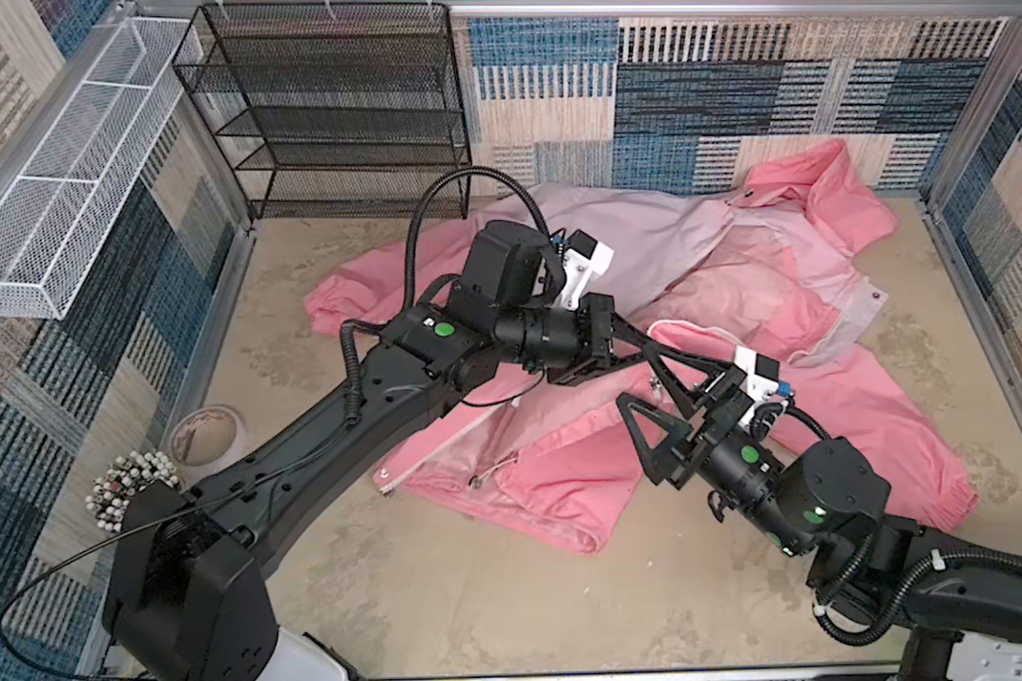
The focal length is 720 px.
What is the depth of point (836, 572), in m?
0.553
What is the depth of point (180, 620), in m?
0.424
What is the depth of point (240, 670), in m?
0.457
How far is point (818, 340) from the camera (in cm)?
101.2
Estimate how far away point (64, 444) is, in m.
0.821
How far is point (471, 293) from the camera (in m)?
0.613
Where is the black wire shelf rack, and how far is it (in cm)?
(319, 107), 111.9 cm
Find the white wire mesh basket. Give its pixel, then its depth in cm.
(31, 255), 71.4 cm
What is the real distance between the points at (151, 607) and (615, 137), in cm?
90.6
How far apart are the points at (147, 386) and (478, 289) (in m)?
0.631
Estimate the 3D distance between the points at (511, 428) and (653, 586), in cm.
24.5
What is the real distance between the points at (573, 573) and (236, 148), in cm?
83.0
